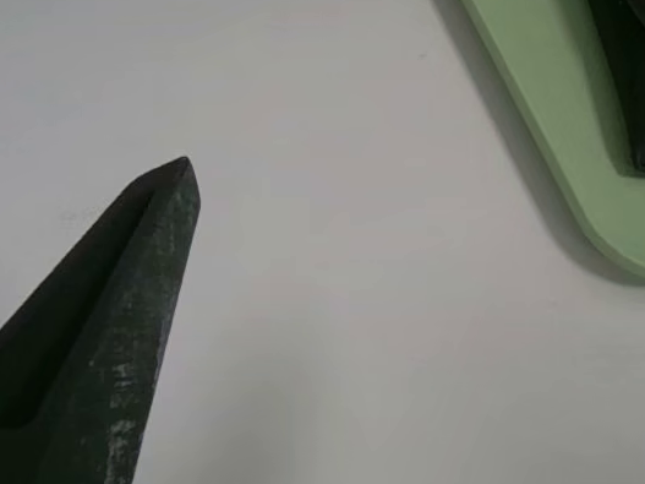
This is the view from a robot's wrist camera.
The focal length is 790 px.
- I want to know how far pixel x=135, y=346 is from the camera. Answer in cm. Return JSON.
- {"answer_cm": 10.0}
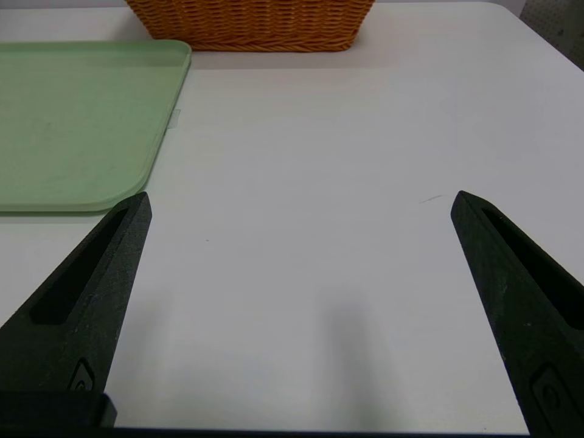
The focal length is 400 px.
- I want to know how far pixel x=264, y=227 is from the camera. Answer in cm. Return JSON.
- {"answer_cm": 25.1}
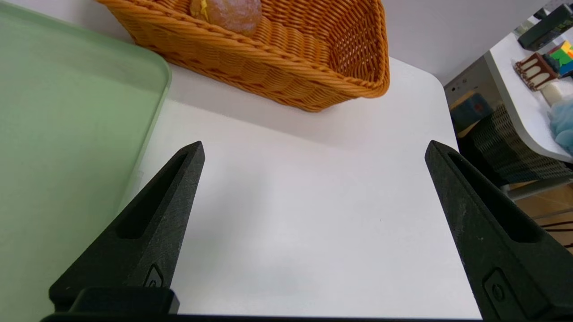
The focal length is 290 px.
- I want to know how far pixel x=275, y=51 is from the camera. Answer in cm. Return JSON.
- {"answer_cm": 25.0}
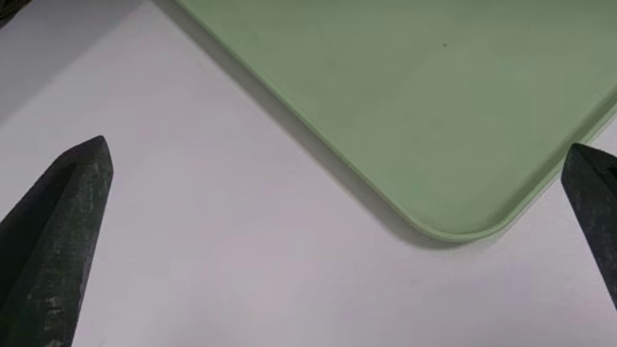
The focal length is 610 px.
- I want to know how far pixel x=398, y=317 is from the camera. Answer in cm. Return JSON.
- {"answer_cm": 28.4}
